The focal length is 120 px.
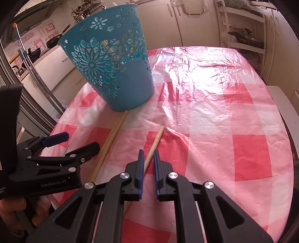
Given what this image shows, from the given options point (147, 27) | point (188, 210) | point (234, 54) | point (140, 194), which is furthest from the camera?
point (147, 27)

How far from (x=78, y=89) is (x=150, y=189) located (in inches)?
54.90

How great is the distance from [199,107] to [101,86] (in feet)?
0.48

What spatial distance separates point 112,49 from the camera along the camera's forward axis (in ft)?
0.36

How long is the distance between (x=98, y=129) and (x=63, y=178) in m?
0.12

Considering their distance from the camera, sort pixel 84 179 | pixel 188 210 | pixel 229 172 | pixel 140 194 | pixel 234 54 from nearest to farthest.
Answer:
pixel 188 210
pixel 140 194
pixel 229 172
pixel 84 179
pixel 234 54

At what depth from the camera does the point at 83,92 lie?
310mm

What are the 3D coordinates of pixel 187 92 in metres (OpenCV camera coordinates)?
(0.062, -0.049, 0.181)

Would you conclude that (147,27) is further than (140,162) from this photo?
Yes

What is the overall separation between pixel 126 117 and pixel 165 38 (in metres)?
1.07

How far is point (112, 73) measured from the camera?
136 mm

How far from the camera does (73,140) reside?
7.49 inches

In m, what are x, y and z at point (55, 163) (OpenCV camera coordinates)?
(-0.094, 0.041, 0.082)

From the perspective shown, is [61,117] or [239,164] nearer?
[239,164]

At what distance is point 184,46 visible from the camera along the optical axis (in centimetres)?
88.7

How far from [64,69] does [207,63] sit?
4.194 ft

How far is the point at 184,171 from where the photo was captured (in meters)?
0.11

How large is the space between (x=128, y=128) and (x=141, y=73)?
0.269 feet

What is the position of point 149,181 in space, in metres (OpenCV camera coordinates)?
(0.000, 0.063, 0.111)

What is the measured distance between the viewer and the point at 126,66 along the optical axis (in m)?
0.14

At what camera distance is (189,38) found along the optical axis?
0.81m

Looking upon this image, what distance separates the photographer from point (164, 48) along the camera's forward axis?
34.6 cm

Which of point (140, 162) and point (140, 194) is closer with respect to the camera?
point (140, 194)
